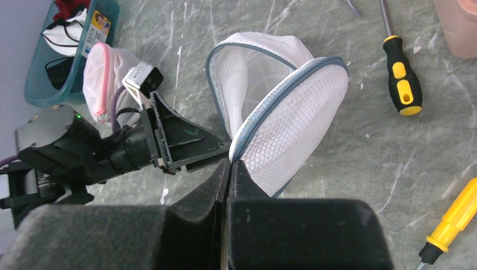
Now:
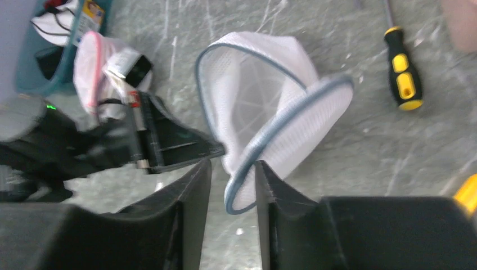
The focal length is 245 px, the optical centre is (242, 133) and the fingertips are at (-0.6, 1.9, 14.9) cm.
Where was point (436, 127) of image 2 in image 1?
[436, 132]
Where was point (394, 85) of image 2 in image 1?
[394, 91]
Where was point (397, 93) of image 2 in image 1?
[397, 98]
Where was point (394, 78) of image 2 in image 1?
[394, 84]
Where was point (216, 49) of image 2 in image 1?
[222, 50]
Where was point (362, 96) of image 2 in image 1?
[363, 102]
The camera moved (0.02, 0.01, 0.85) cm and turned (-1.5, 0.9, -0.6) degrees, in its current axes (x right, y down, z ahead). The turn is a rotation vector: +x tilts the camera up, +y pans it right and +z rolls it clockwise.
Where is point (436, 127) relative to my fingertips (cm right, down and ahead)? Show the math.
Same point in image 1: (436, 132)
Lens distortion: small
With the camera's turn undone = (436, 132) rotated by (1.5, -0.9, 0.6) degrees = (430, 128)
Disparity in x = 430 - 436 = -6 px, too small to triangulate
Estimated depth ≈ 26.5 cm
Right of the camera ≈ 21.2 cm
Down from the camera ≈ -0.7 cm
From the fingertips = (right, down, depth) - fingertips = (21.2, -0.7, 26.5) - (-0.6, 1.9, 14.9) = (21.8, -2.6, 11.6) cm
Between the fingers? no
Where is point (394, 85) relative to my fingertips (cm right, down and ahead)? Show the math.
Same point in image 1: (394, 91)
Lens distortion: small
With the camera's turn undone = (394, 91) rotated by (1.5, -0.9, 0.6) degrees = (390, 86)
Disparity in x = 390 - 394 = -4 px, too small to triangulate
Estimated depth ≈ 27.3 cm
Right of the camera ≈ 17.1 cm
Down from the camera ≈ -5.4 cm
From the fingertips = (right, down, depth) - fingertips = (17.1, -5.4, 27.3) - (-0.6, 1.9, 14.9) = (17.7, -7.3, 12.4) cm
Between the fingers? no
